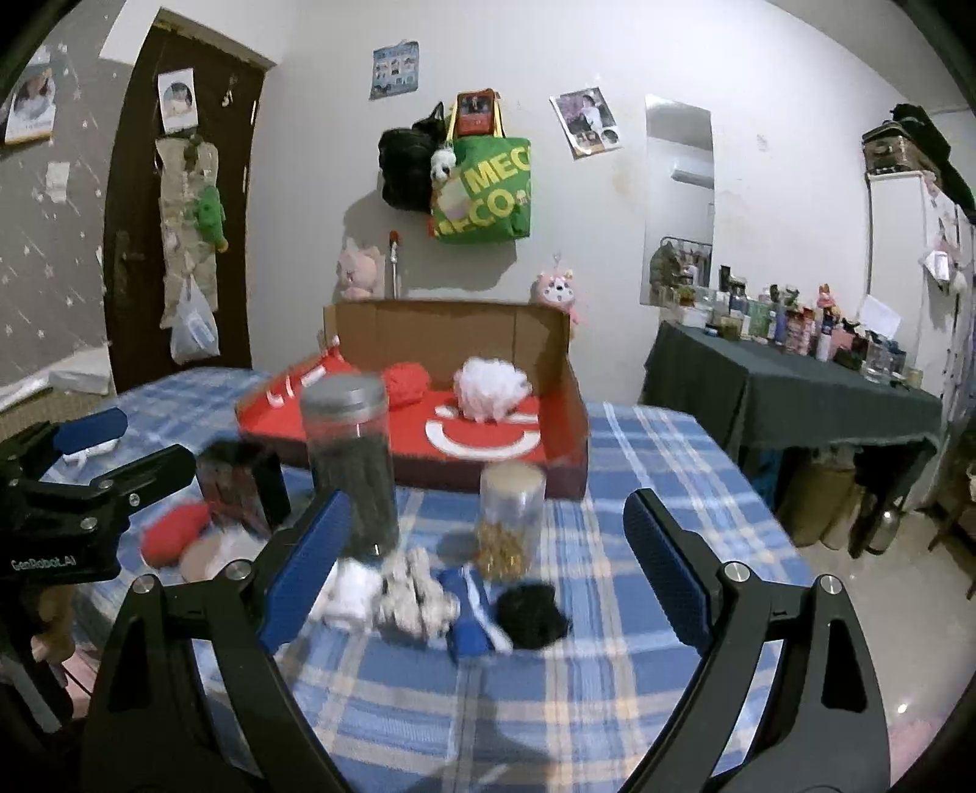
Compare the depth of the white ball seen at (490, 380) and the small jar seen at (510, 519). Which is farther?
The white ball

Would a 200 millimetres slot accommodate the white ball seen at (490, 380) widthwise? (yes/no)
Yes

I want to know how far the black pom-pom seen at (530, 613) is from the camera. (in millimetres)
Approximately 178 millimetres

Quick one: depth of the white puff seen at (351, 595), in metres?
Approximately 0.191 metres

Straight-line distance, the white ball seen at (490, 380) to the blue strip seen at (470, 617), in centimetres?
Approximately 31.6 centimetres

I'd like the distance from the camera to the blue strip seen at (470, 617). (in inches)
Approximately 7.4 inches

